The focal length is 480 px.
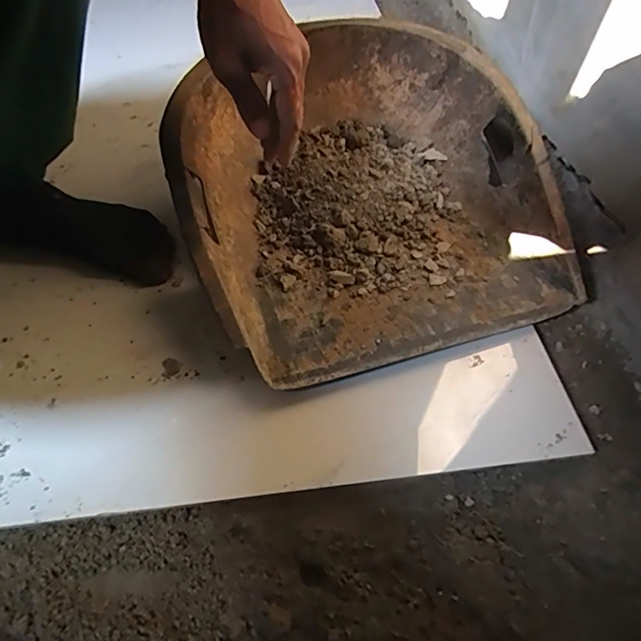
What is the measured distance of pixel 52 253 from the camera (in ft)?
1.794

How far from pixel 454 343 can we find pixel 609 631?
0.266 m

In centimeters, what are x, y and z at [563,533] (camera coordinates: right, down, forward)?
(21.7, 19.0, 42.9)

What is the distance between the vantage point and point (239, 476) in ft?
1.366

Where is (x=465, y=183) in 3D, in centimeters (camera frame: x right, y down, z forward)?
(19.0, -18.0, 62.8)

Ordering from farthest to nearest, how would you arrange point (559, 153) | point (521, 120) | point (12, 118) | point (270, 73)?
point (559, 153), point (521, 120), point (12, 118), point (270, 73)

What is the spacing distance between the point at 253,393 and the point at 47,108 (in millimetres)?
354

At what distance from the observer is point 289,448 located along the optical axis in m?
0.432

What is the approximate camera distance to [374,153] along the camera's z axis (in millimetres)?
621

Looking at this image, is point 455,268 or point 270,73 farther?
point 455,268

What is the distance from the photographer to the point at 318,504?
0.421m

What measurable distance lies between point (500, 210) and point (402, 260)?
149mm

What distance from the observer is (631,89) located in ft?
1.580

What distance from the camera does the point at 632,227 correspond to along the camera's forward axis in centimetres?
52.7

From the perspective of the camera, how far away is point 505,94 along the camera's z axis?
0.571m

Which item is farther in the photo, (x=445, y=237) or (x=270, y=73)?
(x=445, y=237)

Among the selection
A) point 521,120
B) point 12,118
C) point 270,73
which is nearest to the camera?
point 270,73

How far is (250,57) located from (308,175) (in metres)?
0.215

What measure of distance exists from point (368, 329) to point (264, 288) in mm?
125

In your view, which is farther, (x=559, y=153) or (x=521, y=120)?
(x=559, y=153)

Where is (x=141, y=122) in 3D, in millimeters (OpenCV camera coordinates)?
(-280, -310, 741)

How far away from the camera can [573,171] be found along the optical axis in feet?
1.984

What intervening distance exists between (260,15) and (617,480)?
0.517 m
